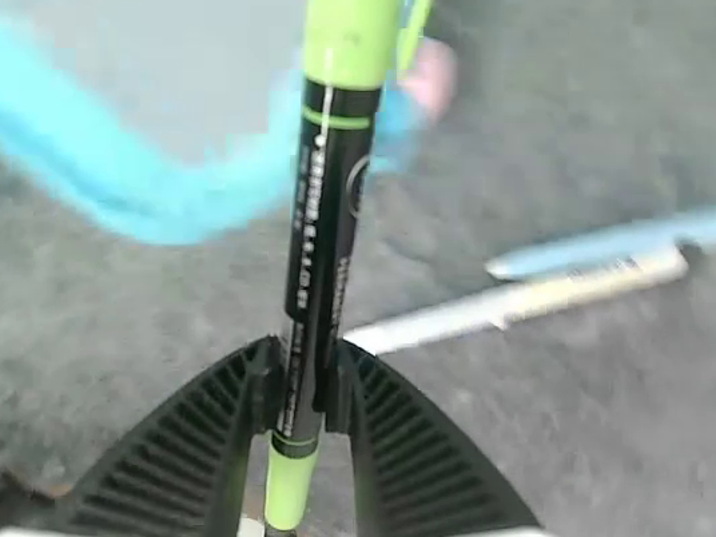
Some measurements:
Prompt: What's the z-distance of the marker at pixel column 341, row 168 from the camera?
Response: About 0.098 m.

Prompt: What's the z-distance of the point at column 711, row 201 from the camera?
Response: About 0.256 m.

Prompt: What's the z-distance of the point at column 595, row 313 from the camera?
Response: About 0.261 m.

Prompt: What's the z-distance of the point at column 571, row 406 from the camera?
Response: About 0.272 m.

